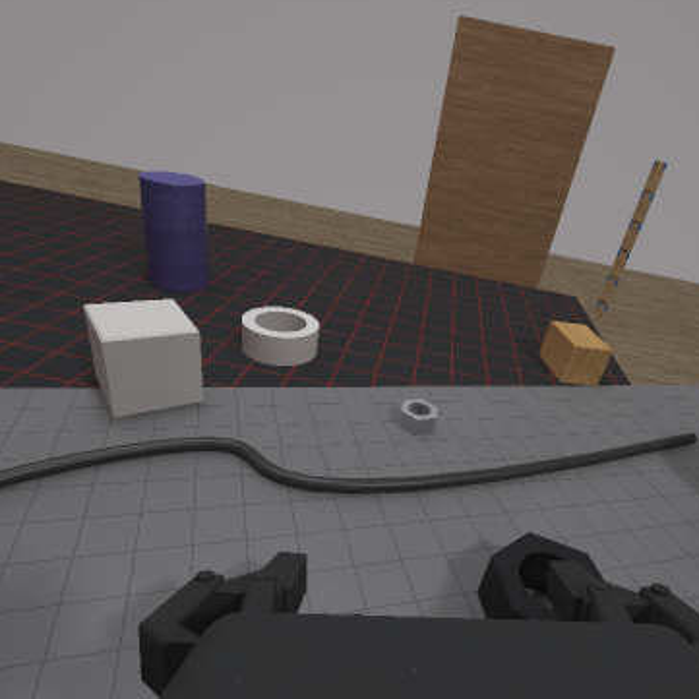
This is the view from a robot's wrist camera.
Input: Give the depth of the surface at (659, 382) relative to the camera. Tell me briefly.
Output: About 2246 millimeters.
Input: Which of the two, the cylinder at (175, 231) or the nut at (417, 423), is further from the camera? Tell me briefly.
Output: The cylinder is further away.
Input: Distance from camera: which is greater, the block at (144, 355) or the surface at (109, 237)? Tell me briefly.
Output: The surface at (109, 237) is further away.
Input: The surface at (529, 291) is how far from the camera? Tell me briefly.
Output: 529 millimeters or so.
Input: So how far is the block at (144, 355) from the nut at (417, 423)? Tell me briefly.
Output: Roughly 134 millimeters in a straight line.
